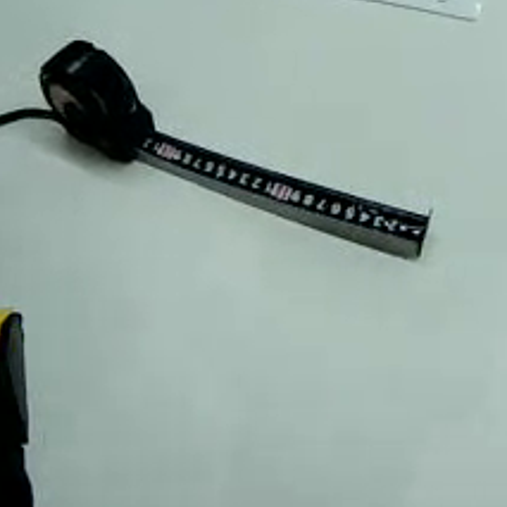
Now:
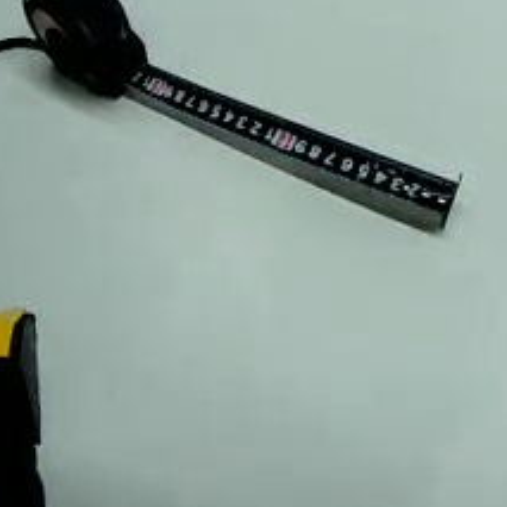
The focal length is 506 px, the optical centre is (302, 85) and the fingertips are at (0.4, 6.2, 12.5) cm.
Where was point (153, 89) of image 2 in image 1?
[163, 153]
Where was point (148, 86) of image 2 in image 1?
[158, 151]
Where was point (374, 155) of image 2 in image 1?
[358, 199]
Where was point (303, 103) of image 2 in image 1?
[290, 154]
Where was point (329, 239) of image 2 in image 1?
[319, 273]
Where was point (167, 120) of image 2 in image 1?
[177, 179]
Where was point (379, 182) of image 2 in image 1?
[364, 221]
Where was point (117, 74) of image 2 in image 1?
[129, 141]
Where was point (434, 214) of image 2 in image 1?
[411, 244]
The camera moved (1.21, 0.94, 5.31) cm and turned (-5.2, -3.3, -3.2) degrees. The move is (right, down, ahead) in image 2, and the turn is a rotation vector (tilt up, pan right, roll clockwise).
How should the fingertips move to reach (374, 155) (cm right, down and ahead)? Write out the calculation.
Same point in image 1: (358, 199)
Lens distortion: small
With the camera's turn undone = (358, 199) rotated by (5.2, 3.3, 3.2) degrees = (381, 156)
Shift in x = 381 - 374 = 7 px, too small to triangulate
Depth ~ 27.2 cm
Right of the camera = (x - centre x) * depth / focal length = (374 - 302) * 27.2 / 506 = 3.9 cm
Down from the camera = (y - centre y) * depth / focal length = (155 - 85) * 27.2 / 506 = 3.8 cm
Offset = (right, down, depth) - fingertips = (3.9, 3.8, 27.2) - (0.4, 6.2, 12.5) = (3.5, -2.4, 14.7) cm
Is that point where the fingertips would close? no
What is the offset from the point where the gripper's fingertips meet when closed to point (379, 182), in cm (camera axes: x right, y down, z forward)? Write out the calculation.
Same point in image 1: (364, 221)
Lens distortion: small
With the camera's turn undone = (364, 221) rotated by (5.2, 3.3, 3.2) degrees = (386, 178)
Shift in x = 386 - 379 = 7 px, too small to triangulate
Depth ~ 26.1 cm
Right of the camera ~ 4.1 cm
Down from the camera ~ 5.1 cm
Offset = (right, down, depth) - fingertips = (4.1, 5.1, 26.1) - (0.4, 6.2, 12.5) = (3.7, -1.1, 13.6) cm
Is that point where the fingertips would close? no
